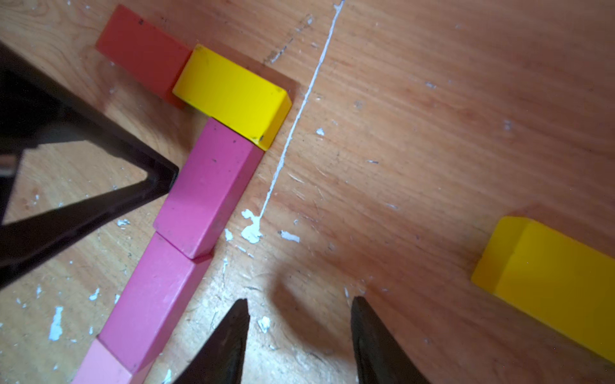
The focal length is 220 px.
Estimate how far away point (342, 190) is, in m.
0.110
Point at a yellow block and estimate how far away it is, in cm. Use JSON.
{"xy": [216, 85], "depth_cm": 11.3}
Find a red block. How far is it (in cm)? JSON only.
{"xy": [133, 43], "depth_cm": 12.6}
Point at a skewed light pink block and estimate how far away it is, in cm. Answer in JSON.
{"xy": [165, 279], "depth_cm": 10.9}
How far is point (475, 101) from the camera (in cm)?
10.1
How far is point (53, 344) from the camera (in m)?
0.139
